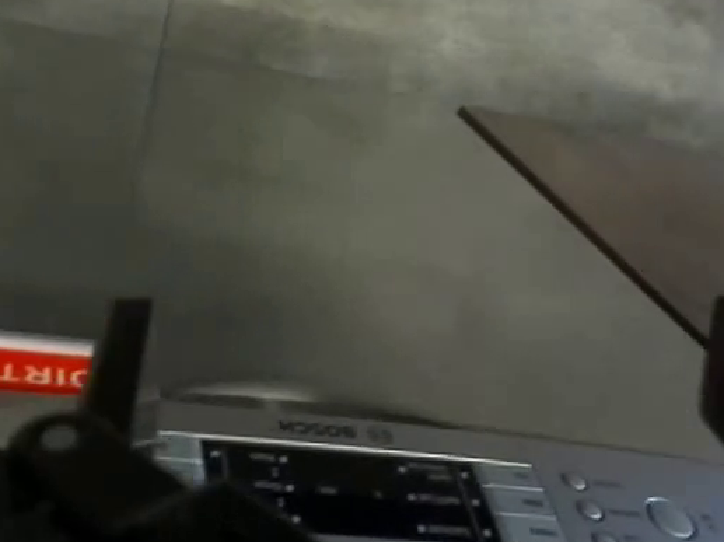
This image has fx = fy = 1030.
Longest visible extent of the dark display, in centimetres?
Approx. 10.6 centimeters
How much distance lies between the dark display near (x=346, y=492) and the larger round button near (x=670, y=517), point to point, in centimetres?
Approx. 15.0 centimeters
